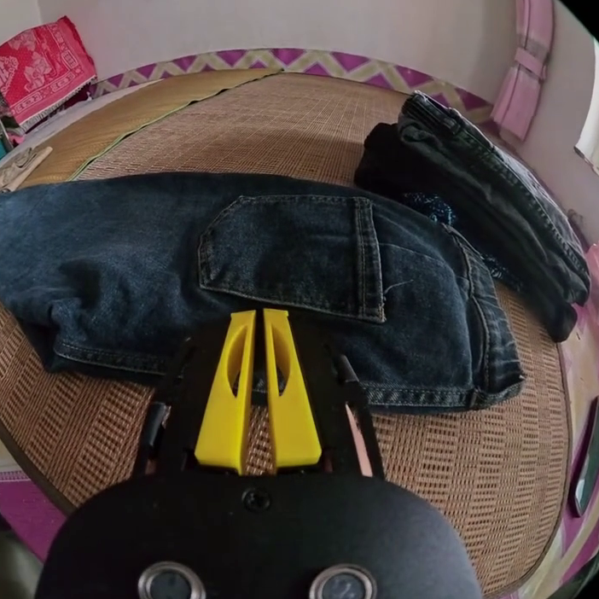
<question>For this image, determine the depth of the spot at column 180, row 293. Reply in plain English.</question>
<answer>About 27.5 cm.</answer>
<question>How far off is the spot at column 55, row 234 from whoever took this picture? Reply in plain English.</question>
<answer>Around 34.9 cm.</answer>
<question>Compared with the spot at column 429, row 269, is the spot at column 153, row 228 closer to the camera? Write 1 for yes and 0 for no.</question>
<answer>0</answer>
